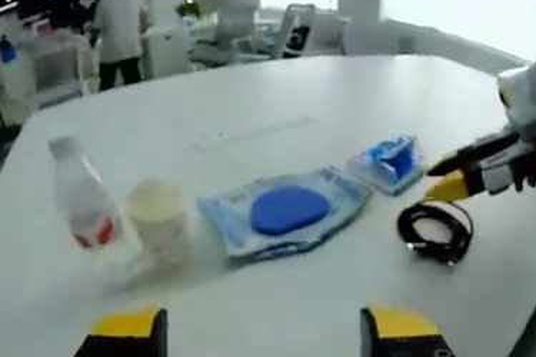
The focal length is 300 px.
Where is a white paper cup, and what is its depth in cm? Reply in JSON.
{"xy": [155, 207], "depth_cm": 28.3}
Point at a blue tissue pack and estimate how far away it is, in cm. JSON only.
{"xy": [282, 214], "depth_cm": 37.8}
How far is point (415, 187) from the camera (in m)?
0.446
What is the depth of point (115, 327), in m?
0.089
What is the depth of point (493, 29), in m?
1.547
